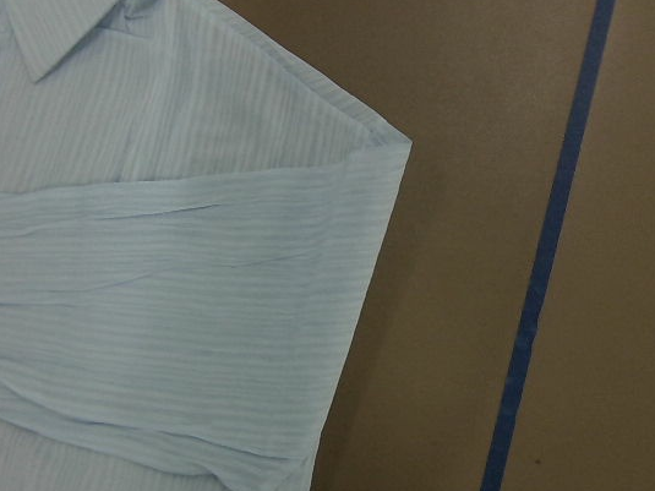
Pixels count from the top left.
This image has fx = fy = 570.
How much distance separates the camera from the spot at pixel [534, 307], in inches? 12.0 in.
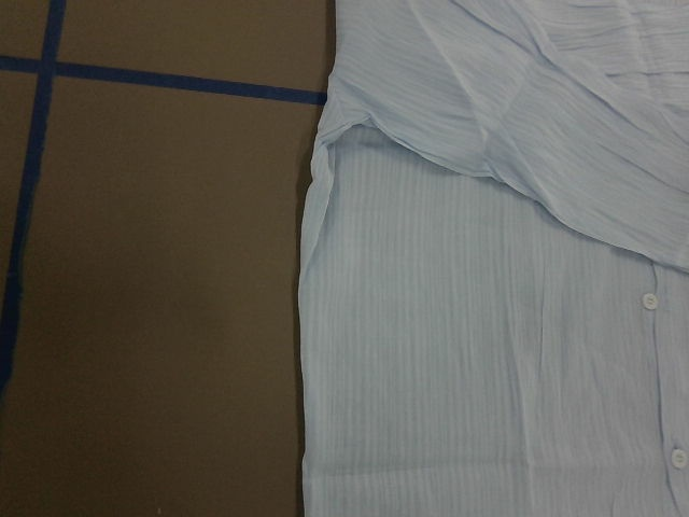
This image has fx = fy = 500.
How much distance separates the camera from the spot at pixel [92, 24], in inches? 12.9 in.
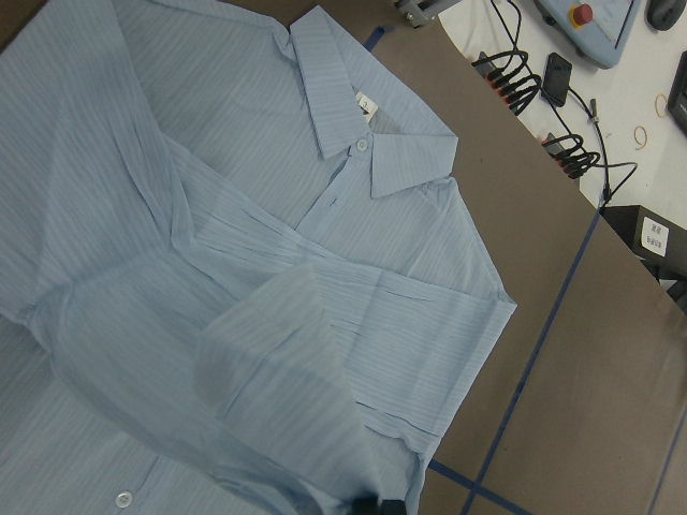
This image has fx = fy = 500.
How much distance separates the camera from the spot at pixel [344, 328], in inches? 19.0 in.
